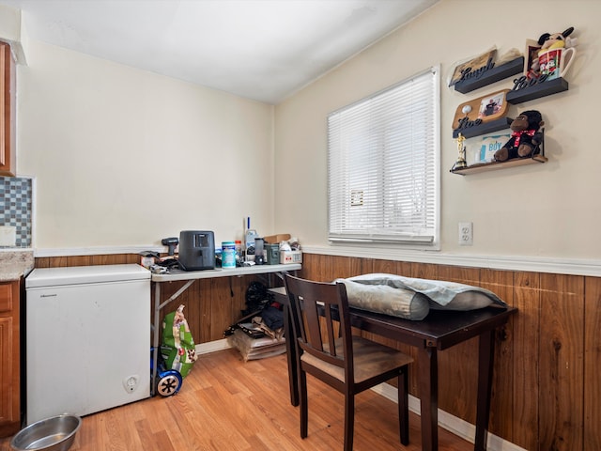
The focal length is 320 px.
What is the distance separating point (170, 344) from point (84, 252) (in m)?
0.95

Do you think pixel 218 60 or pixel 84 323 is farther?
pixel 218 60

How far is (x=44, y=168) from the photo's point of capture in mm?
2311

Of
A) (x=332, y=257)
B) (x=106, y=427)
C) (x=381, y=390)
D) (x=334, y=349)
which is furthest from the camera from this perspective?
(x=332, y=257)

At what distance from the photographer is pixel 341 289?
141 cm

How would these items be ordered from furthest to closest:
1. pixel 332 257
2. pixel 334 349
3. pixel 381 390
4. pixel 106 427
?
pixel 332 257
pixel 381 390
pixel 106 427
pixel 334 349

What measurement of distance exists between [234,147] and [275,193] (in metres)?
0.63

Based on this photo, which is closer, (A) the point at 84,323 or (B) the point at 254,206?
(A) the point at 84,323

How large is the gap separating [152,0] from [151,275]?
1.71m

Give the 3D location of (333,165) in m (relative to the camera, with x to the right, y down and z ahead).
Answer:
(0.28, -0.51, 2.72)

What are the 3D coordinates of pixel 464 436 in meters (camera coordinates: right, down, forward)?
(0.90, 1.16, 1.76)

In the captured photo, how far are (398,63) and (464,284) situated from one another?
4.90 feet

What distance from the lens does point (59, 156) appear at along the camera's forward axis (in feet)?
7.77

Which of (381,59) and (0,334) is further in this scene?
(381,59)

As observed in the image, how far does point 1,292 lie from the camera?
1.72 m

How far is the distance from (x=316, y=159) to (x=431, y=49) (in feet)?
4.09

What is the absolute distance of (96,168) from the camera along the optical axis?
251 centimetres

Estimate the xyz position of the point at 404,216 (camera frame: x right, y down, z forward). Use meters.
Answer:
(0.69, -0.06, 2.13)

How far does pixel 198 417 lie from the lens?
6.38 ft

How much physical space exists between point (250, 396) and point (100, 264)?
1.53m

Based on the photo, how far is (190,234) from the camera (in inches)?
95.9

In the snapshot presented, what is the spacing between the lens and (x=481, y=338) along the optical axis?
5.24ft

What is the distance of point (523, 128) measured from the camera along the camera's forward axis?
1466 millimetres
